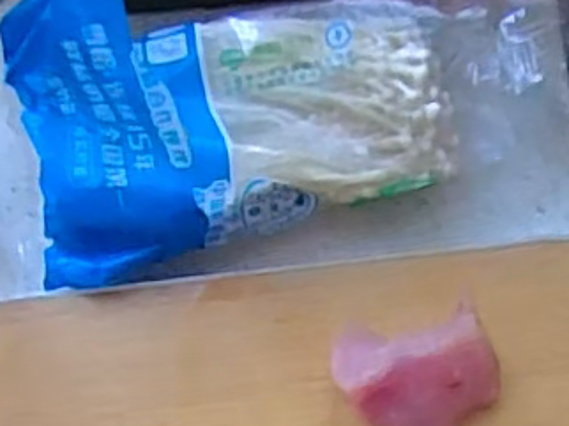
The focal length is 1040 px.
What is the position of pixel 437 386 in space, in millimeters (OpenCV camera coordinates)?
(55, 62, 371)

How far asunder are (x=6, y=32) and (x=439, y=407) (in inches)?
8.32

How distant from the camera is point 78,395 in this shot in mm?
391

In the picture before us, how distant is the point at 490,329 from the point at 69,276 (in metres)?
0.161

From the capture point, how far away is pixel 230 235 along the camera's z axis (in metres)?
0.397

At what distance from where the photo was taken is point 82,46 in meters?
0.375

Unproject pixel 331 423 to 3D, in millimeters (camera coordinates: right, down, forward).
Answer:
(17, 78, 383)

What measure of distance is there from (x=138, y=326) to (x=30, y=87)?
0.098 meters

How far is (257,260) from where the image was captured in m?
0.413

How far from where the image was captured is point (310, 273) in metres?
0.395

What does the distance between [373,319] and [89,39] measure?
147 mm

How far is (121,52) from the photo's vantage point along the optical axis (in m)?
0.378

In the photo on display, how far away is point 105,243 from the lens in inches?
15.20

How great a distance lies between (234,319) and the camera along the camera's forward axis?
393mm

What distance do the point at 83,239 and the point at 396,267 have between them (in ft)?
0.389

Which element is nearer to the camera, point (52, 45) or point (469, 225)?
point (52, 45)

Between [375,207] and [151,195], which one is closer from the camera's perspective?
[151,195]

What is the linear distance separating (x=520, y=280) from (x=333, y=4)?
0.129 m

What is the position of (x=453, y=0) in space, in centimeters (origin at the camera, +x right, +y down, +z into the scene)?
(6.4, -8.0, 38.8)

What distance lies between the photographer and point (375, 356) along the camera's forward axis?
0.371 meters
